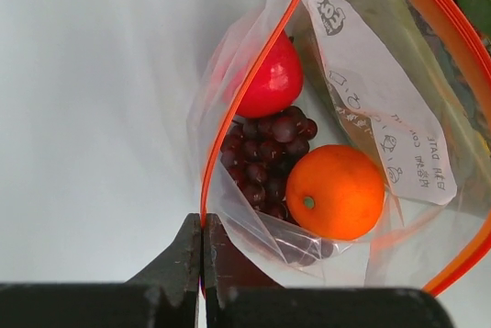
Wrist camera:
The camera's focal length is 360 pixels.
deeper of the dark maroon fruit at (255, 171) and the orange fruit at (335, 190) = the dark maroon fruit
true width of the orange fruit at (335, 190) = 6.8 centimeters
